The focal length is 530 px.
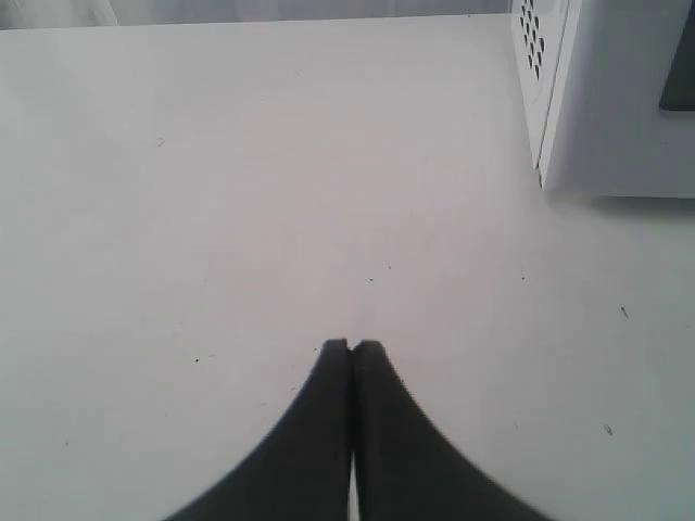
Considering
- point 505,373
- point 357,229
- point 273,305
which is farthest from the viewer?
point 357,229

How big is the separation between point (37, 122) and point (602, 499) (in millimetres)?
539

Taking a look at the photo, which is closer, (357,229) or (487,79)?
(357,229)

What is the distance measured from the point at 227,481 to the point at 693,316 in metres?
0.298

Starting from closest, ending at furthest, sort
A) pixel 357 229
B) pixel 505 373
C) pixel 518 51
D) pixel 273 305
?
1. pixel 505 373
2. pixel 273 305
3. pixel 357 229
4. pixel 518 51

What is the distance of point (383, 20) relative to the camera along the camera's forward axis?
667 millimetres

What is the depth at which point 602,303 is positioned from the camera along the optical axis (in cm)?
29.8

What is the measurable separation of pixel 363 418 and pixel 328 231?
275mm

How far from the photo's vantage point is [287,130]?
1.542 feet

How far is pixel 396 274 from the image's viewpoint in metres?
0.325

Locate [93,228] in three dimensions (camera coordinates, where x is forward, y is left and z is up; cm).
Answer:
(37.9, 17.7, 0.6)

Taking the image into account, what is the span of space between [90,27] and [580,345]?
0.716 metres

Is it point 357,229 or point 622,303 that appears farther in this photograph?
point 357,229

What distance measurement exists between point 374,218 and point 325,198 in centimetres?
4.4

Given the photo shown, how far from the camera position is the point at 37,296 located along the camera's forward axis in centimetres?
32.8

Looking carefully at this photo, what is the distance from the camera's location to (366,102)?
1.642ft

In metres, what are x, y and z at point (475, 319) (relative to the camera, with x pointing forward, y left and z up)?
(0.294, -0.071, -0.046)

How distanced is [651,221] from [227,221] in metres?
0.281

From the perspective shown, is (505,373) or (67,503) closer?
(67,503)

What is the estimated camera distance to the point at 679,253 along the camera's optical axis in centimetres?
32.5

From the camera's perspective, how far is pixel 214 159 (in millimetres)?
442

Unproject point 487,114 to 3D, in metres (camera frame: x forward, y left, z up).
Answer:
(0.467, -0.123, 0.106)

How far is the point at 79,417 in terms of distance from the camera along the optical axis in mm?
260
